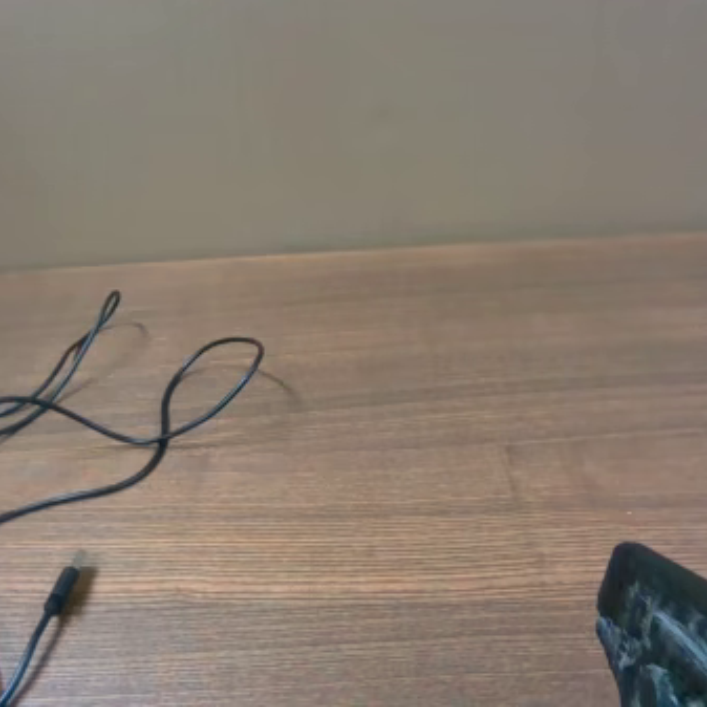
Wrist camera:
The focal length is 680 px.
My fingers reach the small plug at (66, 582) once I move 10.0 centimeters to the left, 16.9 centimeters down and 15.9 centimeters forward.
